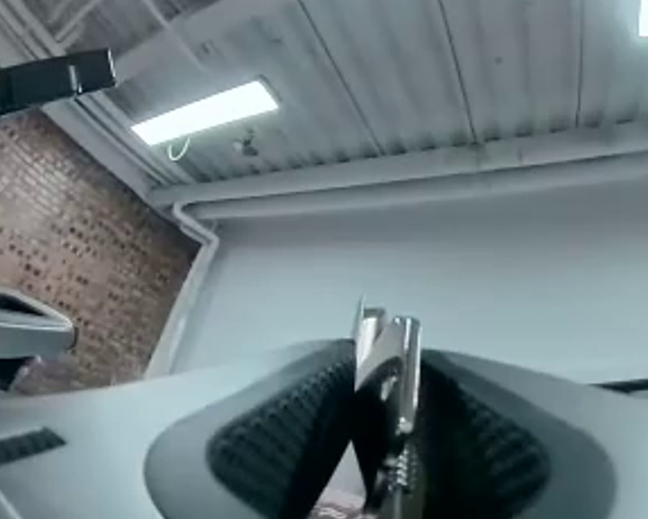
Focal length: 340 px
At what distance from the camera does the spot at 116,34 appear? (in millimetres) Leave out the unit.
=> 1807
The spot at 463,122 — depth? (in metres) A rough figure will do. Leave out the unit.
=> 1.88
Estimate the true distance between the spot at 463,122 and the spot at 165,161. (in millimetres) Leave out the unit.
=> 2161
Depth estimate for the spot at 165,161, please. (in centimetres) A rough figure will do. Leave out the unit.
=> 244
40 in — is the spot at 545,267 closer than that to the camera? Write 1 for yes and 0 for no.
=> 0
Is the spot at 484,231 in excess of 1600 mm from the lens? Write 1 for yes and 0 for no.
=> 1
